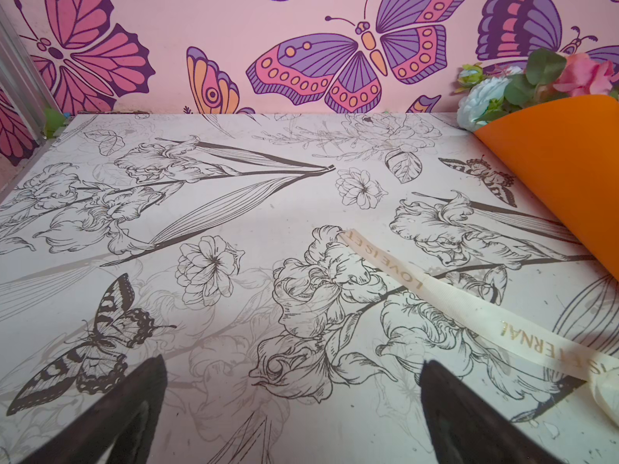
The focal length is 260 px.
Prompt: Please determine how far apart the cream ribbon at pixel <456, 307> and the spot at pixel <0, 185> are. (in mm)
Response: 519 millimeters

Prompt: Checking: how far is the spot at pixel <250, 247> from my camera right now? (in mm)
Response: 227 millimeters

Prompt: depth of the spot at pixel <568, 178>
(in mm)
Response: 257 millimeters

